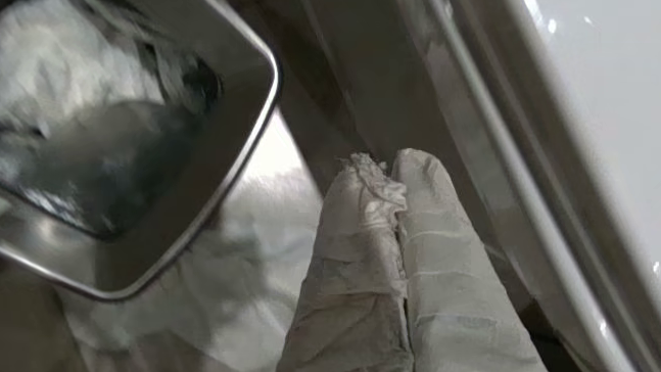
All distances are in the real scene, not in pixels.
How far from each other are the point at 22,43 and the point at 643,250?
0.393m

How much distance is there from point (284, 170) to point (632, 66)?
46.8cm

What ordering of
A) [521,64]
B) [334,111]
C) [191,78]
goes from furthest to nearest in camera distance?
[334,111] > [191,78] > [521,64]

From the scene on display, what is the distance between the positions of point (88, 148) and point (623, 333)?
30.1cm

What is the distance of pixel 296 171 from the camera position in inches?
26.50

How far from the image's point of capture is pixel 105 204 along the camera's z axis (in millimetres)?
366

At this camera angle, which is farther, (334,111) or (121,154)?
(334,111)

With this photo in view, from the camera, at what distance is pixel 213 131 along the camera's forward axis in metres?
0.357

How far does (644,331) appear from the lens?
0.245 metres

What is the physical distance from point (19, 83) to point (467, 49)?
12.50 inches

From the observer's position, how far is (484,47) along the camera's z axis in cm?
23.3

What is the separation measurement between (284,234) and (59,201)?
324 mm

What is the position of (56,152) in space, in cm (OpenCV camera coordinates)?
(-15.8, -1.9, 38.4)

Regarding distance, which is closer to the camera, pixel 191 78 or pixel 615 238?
pixel 615 238

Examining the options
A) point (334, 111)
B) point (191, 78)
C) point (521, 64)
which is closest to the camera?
point (521, 64)

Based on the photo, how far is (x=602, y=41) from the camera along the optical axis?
0.738 ft

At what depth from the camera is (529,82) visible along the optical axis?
228 millimetres

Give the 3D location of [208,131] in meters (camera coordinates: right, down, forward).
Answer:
(-0.065, -0.029, 0.358)

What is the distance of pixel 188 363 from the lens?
0.660 meters

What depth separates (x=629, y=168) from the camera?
229 millimetres

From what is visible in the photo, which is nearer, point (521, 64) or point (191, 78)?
point (521, 64)

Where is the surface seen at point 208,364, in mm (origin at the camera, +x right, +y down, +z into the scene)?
(-122, 178, 663)

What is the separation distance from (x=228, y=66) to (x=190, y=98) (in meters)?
0.027
